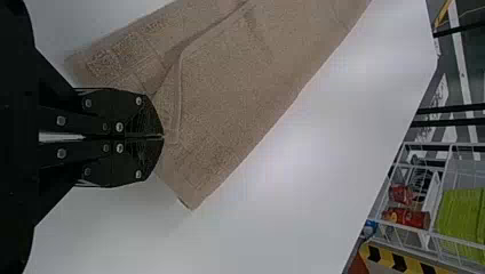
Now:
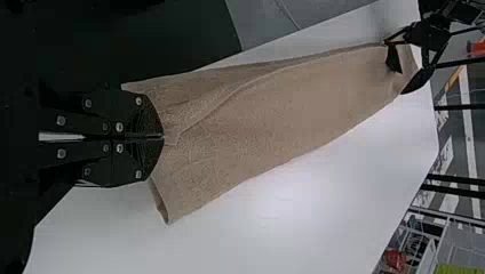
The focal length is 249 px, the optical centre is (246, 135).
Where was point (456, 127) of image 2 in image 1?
[449, 63]
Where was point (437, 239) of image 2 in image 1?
[441, 170]
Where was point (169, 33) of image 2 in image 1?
out of view
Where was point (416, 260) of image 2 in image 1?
[422, 196]
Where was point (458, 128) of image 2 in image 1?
[451, 64]
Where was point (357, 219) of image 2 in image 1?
[359, 131]
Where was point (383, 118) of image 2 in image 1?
[375, 21]
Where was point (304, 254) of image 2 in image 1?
[306, 165]
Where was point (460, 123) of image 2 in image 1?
[453, 60]
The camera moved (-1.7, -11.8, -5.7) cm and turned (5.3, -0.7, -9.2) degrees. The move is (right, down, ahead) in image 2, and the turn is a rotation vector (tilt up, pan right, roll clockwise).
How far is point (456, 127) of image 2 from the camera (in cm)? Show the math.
Match in image 1: (449, 63)
Lens distortion: small
Without the rotation = (449, 63) rotated by (-5.3, 0.7, 9.2) degrees = (458, 120)
Shift in y = 120 − 127 = -7 px, too small to triangulate
Depth by eye ≈ 420.8 cm
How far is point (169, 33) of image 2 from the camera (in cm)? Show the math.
Match in image 1: out of view, so can't triangulate
Depth by eye ≈ 73.5 cm
